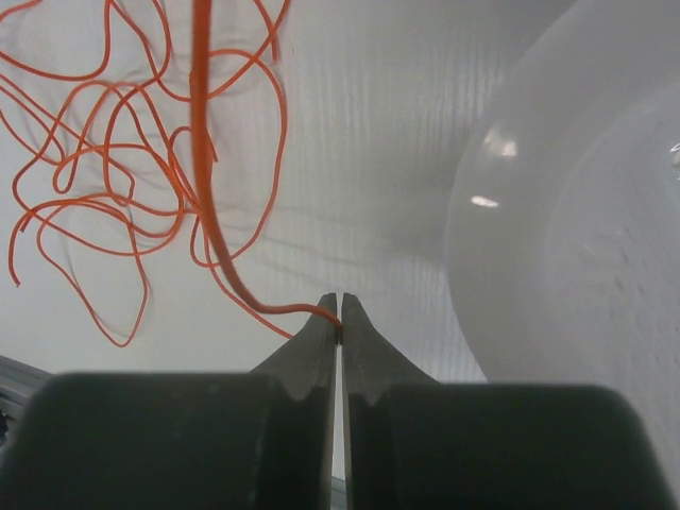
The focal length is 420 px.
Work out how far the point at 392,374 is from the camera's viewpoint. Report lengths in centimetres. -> 8.0 centimetres.
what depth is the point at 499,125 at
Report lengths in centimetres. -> 16.6 centimetres.
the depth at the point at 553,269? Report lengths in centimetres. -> 17.4 centimetres.
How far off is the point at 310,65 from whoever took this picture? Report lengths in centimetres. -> 18.5 centimetres.
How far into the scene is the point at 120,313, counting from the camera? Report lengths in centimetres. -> 28.7 centimetres.
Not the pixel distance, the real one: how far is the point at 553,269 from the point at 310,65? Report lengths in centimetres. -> 13.6 centimetres.
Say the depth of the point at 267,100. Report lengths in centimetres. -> 19.7 centimetres.
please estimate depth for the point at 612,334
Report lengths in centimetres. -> 17.5 centimetres.
